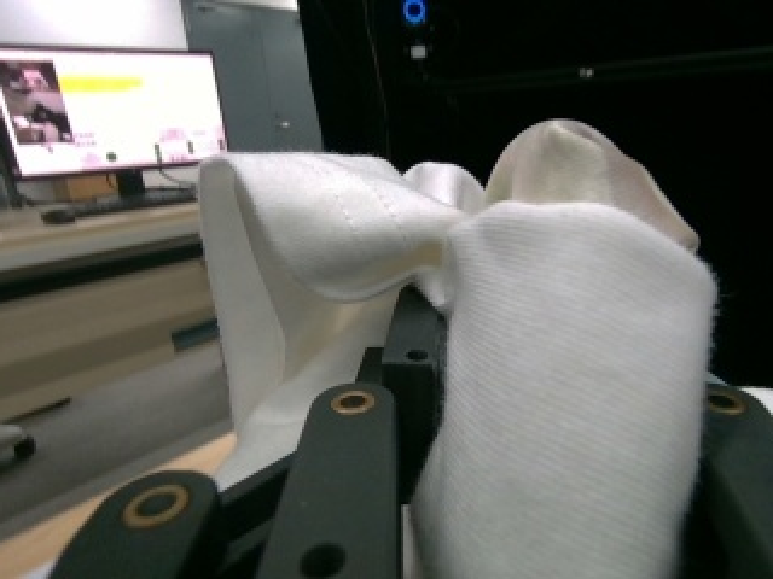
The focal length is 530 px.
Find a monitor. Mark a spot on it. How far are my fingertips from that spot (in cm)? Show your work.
Where the fingertips would meet: at (494, 324), depth ≈ 11.4 cm
Monitor: at (95, 112), depth ≈ 161.5 cm
Forward = object depth - fingertip depth = 161.5 - 11.4 = 150.1 cm
Right of the fingertips ≈ -111.0 cm
Down from the fingertips ≈ -56.1 cm
Straight-line distance = sqrt(forward^2 + right^2 + down^2) = sqrt(150.1^2 + (-111.0)^2 + (-56.1)^2) = 194.9 cm
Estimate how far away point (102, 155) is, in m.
1.649
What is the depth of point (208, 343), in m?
1.563
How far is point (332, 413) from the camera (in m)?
0.074
